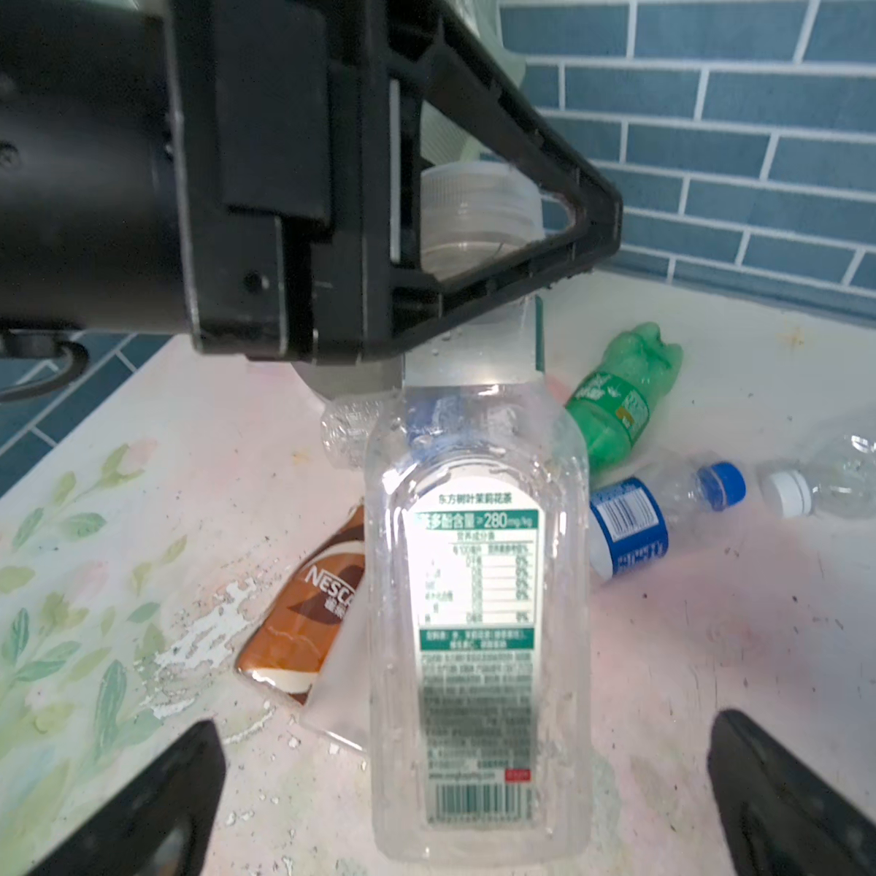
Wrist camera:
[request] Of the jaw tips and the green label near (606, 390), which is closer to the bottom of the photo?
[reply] The jaw tips are closer to the bottom edge than the green label near (606, 390).
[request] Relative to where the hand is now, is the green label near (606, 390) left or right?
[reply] Easy: right.
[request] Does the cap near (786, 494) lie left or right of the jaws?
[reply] Hmm, right.
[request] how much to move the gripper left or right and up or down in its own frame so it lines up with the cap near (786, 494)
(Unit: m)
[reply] It's 0.23 m right and 0.09 m down.
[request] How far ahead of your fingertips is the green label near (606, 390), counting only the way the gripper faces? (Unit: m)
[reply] Estimated 0.29 m.
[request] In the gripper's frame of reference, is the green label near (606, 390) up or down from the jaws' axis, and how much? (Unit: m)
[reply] Move the gripper 0.04 m down.
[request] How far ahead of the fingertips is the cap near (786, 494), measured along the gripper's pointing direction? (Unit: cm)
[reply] I'd say 23 cm.
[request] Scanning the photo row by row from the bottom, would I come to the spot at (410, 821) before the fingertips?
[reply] Yes.
